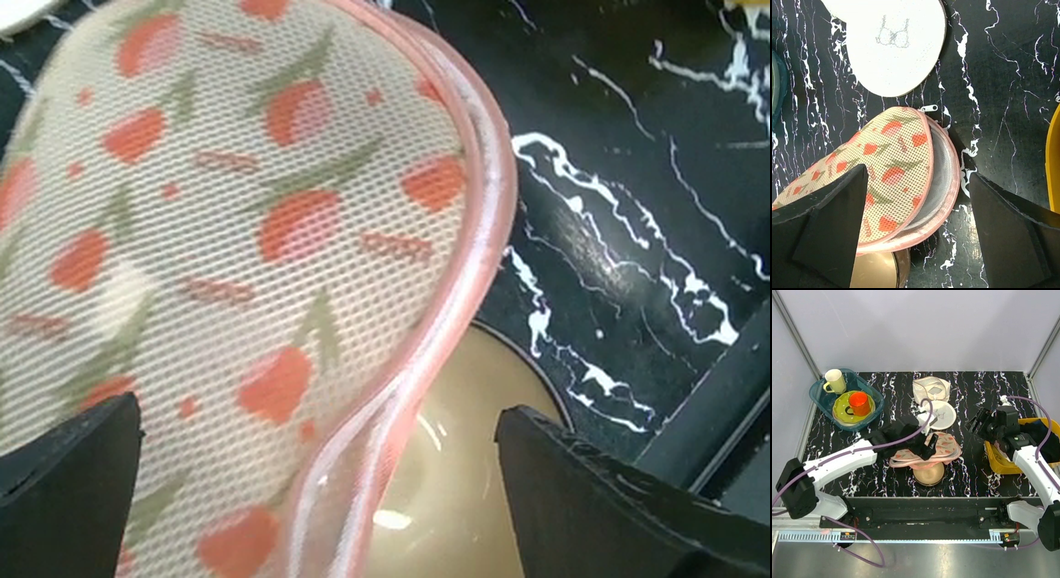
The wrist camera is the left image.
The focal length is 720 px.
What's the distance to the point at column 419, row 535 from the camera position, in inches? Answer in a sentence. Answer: The estimated depth of the point at column 419, row 535 from the camera is 11.4 inches.
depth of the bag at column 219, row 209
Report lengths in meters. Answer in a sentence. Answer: In this image, the depth of the bag at column 219, row 209 is roughly 0.224 meters.
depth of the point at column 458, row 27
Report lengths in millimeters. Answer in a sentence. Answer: The point at column 458, row 27 appears at a camera distance of 326 millimeters.
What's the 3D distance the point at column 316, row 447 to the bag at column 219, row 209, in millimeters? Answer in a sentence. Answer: The segment joining the point at column 316, row 447 and the bag at column 219, row 209 has a length of 82 millimeters.
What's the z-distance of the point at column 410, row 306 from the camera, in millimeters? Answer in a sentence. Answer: The point at column 410, row 306 has a depth from the camera of 211 millimeters.
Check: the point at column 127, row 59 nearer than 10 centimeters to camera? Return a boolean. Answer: false
